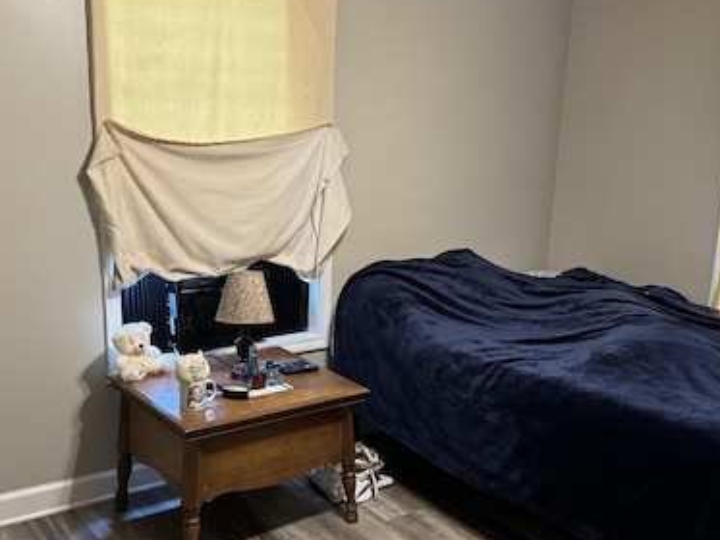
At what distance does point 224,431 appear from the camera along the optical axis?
254 centimetres

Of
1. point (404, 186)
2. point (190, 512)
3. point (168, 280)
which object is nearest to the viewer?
point (190, 512)

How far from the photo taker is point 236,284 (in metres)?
2.77

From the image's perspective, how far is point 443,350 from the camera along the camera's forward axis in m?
2.91

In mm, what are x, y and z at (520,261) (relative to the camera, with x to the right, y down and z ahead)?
(807, -40, 4138)

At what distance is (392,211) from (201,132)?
96cm

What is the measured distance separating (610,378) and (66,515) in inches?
76.3

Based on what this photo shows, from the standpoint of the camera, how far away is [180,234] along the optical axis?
297cm

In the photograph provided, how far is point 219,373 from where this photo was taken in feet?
9.74

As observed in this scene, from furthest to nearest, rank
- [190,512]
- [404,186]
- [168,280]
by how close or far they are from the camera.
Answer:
[404,186]
[168,280]
[190,512]

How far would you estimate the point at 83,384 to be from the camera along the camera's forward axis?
2.92m

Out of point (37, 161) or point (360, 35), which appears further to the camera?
point (360, 35)

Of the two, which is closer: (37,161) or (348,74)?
(37,161)

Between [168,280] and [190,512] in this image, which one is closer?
[190,512]

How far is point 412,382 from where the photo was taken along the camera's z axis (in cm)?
300

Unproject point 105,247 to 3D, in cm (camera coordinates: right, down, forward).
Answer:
(-87, -7, 287)

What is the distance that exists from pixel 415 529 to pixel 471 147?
1777 mm

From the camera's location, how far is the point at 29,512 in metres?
2.86

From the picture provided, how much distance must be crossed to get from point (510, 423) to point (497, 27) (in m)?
1.93

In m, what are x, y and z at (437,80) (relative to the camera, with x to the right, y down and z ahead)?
(0.33, -0.81, 3.61)

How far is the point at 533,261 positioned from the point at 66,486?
2463mm

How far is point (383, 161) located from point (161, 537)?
175 centimetres

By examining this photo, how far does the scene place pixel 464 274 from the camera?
141 inches
